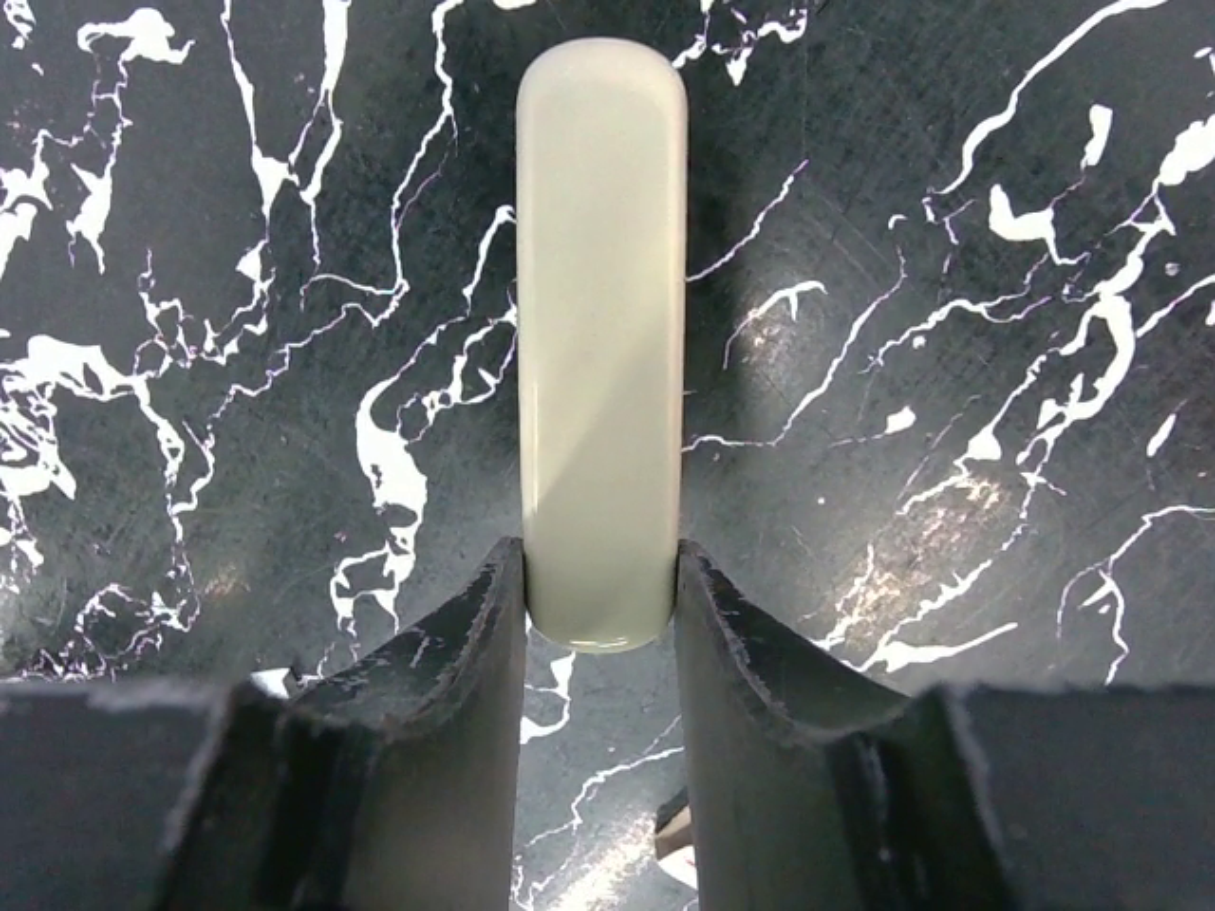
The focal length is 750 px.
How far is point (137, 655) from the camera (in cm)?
20.9
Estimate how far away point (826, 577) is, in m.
0.187
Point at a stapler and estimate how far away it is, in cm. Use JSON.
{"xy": [602, 323], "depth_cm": 11.5}
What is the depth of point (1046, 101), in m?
0.146
